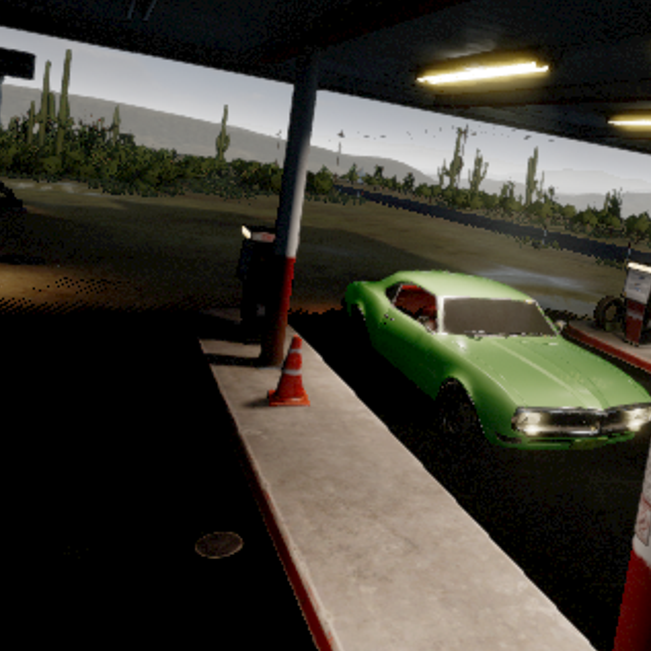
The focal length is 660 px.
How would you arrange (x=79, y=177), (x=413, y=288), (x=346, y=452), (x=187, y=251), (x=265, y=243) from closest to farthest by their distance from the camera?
(x=346, y=452) → (x=265, y=243) → (x=413, y=288) → (x=187, y=251) → (x=79, y=177)

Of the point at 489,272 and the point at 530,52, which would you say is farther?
the point at 489,272

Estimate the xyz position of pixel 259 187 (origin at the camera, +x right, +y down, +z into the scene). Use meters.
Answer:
(-4.79, -10.56, 50.23)

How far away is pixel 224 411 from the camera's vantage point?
23.4 ft

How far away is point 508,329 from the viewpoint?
785 cm

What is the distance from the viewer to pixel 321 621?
13.6ft

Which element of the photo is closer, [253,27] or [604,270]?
[253,27]

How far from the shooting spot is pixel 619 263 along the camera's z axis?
2426 cm

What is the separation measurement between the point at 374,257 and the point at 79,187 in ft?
72.7

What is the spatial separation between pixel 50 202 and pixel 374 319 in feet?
67.9

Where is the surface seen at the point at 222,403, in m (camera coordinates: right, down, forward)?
(-1.01, 0.76, 7.27)

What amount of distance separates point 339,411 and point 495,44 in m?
4.28

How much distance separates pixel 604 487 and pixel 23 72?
945 centimetres

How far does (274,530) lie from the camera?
5184 mm

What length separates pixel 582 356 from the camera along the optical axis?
291 inches

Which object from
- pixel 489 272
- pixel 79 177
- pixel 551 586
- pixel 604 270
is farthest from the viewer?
pixel 79 177

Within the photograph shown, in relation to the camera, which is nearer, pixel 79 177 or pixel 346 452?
pixel 346 452

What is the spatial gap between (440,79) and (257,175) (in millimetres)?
45554

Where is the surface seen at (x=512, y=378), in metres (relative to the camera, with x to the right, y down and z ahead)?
(1.87, 0.52, 6.46)

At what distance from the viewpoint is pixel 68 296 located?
1142 centimetres

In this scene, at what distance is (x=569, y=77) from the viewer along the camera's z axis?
7.67 meters

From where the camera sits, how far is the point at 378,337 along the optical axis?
349 inches

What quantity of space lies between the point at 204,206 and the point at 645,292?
83.0ft
